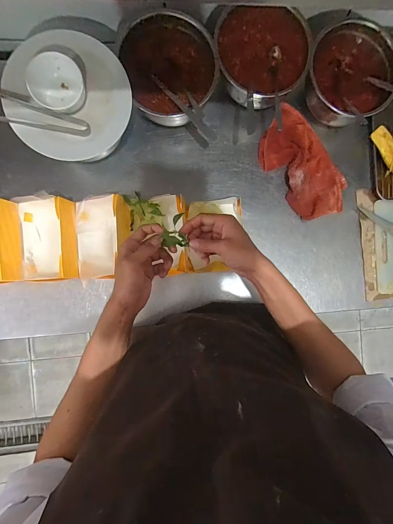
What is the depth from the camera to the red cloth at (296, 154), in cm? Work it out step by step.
Edge pixels: (273, 120), (341, 211)
Physical span parallel to the image plane ≈ 26.5 cm
Apparent span = √((341 - 273)² + (211 - 120)²) = 114 px
Focal length ≈ 270 px
Distance from the camera = focal length · physical span / apparent span = 270 · 26.5 / 114 = 62.8 cm
